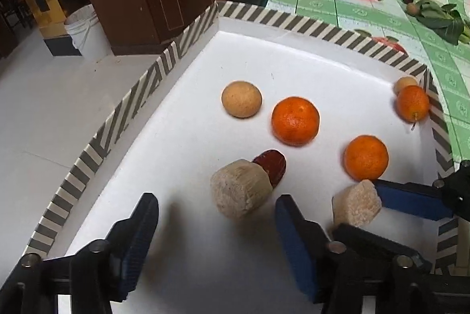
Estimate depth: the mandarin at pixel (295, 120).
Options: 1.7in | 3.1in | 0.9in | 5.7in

5.7in

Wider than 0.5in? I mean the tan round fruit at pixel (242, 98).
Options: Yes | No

Yes

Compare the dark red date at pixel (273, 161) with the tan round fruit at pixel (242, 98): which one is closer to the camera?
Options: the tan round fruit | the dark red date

the dark red date

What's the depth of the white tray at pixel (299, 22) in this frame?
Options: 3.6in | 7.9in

7.9in

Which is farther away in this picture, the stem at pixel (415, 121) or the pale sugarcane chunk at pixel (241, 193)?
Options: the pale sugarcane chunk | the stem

the stem

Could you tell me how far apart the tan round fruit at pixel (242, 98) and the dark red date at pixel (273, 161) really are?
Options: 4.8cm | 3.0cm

4.8cm

